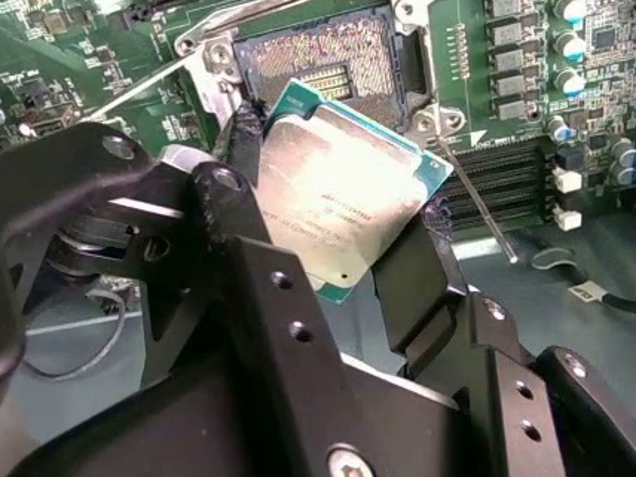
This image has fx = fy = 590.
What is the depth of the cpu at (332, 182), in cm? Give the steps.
Physical span ≈ 4.4 cm
Edges: (265, 125), (396, 238)
Span in pixels = √((396 − 265)² + (238 − 125)²) = 173 px
Distance from the camera = focal length × physical span / span in pixels = 590 × 4.4 / 173 = 15.0 cm
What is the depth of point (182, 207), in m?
0.11
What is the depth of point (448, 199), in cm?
25.9
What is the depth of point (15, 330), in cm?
6.5
